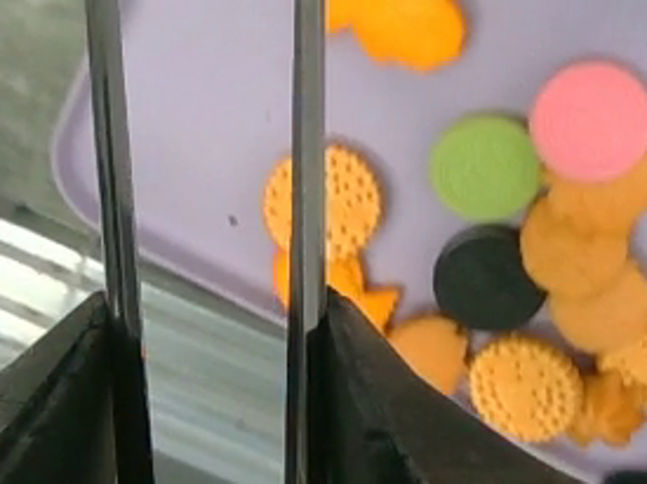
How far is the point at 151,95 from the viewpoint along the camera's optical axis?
1.216 feet

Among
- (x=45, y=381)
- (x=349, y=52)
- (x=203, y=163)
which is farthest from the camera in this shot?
(x=203, y=163)

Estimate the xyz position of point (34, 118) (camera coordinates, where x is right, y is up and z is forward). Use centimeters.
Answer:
(-12.3, 5.2, 38.3)

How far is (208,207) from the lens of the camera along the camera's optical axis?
393 millimetres

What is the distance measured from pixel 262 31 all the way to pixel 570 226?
0.14 meters

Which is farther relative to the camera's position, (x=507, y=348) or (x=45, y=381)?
(x=507, y=348)

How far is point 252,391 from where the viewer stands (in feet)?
1.44

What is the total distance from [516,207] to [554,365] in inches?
2.69

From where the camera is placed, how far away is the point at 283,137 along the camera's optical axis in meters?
0.37

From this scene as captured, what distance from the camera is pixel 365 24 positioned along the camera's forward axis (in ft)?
1.11

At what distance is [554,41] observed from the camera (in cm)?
34.6

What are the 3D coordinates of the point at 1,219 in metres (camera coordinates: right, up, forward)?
(-0.145, 0.010, 0.408)

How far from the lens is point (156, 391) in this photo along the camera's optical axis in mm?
444

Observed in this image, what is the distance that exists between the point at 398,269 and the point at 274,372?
8.2 cm

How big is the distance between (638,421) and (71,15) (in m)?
0.29

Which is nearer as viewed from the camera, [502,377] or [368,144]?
[368,144]

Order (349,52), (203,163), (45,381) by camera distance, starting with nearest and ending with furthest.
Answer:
1. (45,381)
2. (349,52)
3. (203,163)

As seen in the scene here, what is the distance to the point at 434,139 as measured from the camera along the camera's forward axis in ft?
1.21

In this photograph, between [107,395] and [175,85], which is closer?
[107,395]

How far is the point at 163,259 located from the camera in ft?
1.30

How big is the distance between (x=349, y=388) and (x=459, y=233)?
28.6 cm

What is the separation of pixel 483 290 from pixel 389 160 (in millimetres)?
66

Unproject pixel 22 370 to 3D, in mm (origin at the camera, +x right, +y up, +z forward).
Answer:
(-36, -15, 107)
